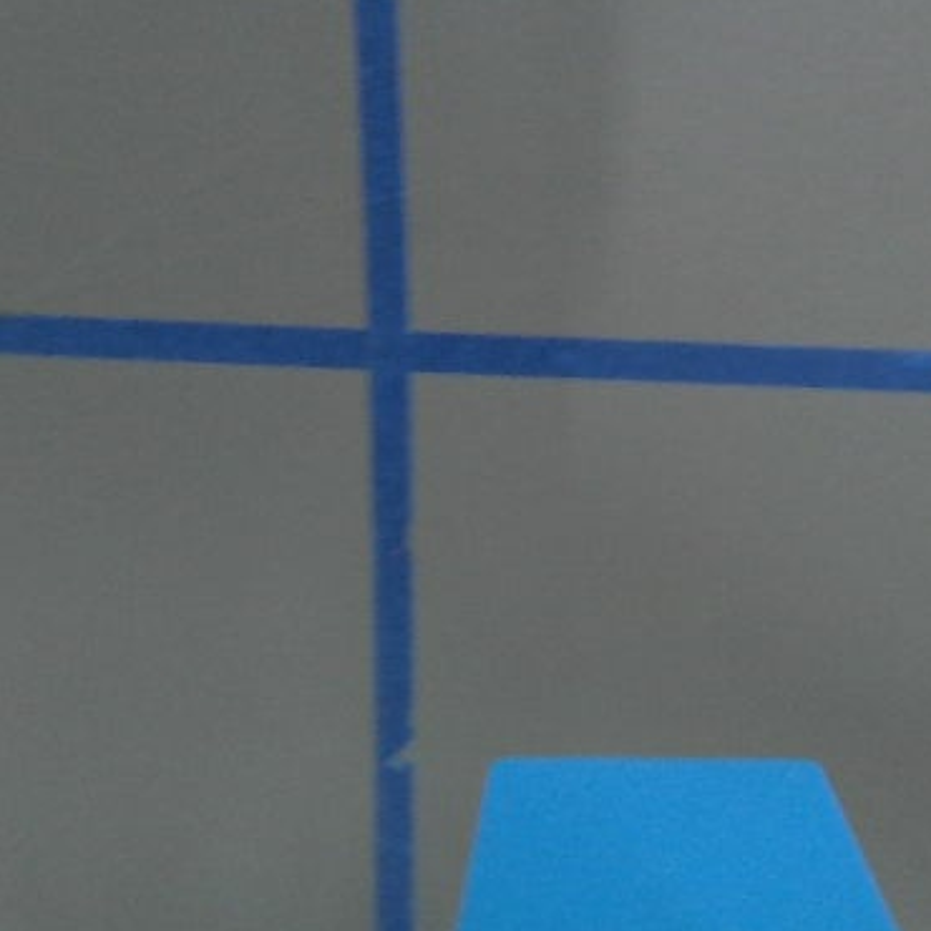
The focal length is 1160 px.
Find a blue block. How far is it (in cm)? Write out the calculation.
Pixel: (637, 886)
Edge pixels: (466, 889), (876, 889)
Span in the image = 876 - 466 = 410 px
Actual span: about 4.6 cm
Depth = focal length * actual span / span in the image = 1160 * 4.6 / 410 = 13.0 cm
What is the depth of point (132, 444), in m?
0.289
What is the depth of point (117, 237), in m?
0.280
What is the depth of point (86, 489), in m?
0.291
